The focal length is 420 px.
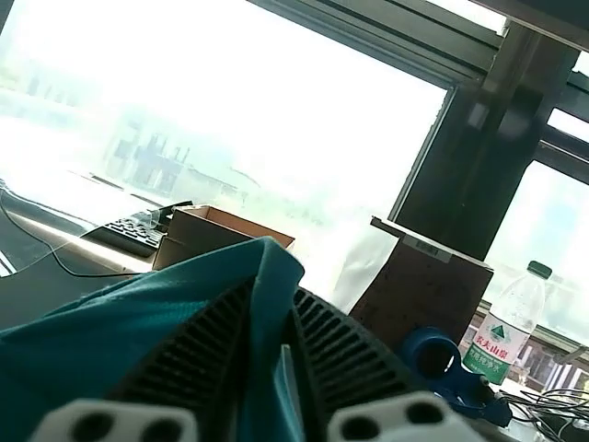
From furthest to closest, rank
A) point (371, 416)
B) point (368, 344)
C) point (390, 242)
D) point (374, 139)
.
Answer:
point (374, 139) → point (390, 242) → point (368, 344) → point (371, 416)

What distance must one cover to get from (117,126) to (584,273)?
37.54 inches

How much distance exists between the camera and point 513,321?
0.643 meters

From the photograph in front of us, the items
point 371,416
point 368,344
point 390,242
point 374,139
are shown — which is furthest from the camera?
point 374,139

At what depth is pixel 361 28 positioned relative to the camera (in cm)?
69.5

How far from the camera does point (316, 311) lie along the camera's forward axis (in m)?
0.113

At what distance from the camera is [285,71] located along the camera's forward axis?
768 mm

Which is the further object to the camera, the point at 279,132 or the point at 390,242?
the point at 279,132

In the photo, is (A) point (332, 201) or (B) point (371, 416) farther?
(A) point (332, 201)

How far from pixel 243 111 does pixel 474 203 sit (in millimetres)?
456

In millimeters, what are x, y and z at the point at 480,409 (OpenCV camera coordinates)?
(262, 266, 575)

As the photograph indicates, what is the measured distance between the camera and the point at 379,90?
0.743 m

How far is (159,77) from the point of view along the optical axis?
0.836m

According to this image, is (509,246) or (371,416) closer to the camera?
(371,416)

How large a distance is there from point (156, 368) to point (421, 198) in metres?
0.651

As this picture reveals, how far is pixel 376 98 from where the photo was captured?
749mm

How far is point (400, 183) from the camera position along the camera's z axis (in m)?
0.784

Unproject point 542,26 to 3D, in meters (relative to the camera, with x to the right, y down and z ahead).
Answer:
(0.254, -0.190, 0.420)

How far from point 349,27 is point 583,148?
421 millimetres

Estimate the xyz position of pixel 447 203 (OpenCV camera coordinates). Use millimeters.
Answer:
(257, -19, 681)

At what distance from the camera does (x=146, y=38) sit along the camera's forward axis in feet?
2.636

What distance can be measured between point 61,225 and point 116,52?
0.364 m

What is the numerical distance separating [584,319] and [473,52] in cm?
53.0
